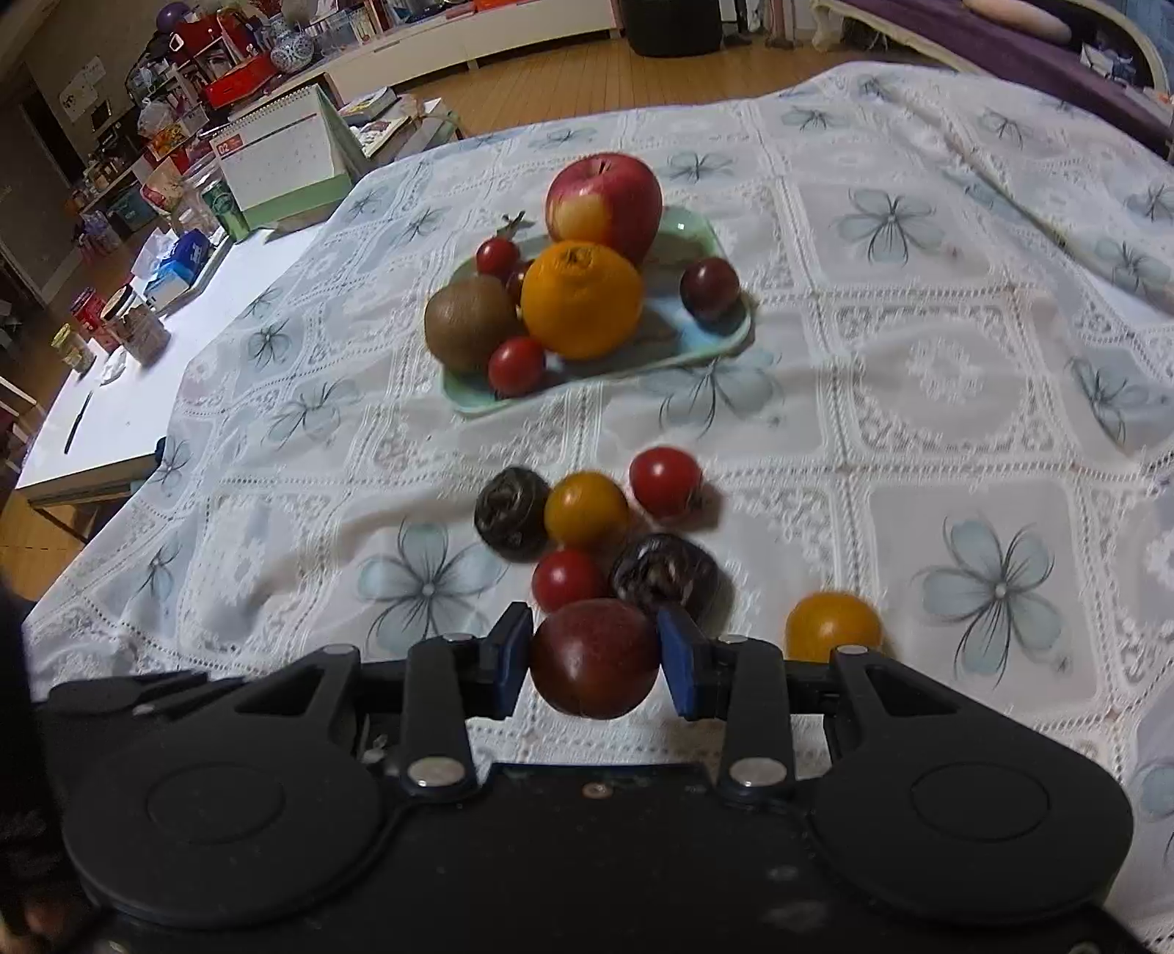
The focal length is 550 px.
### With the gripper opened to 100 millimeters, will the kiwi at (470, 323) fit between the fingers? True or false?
True.

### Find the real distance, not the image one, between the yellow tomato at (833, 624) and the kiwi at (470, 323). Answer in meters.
0.25 meters.

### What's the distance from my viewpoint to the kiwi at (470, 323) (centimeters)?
30 centimeters.

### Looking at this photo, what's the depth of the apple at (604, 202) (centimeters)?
29 centimeters.

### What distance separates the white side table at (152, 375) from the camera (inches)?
27 inches.

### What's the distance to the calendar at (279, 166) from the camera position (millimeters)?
675 millimeters.

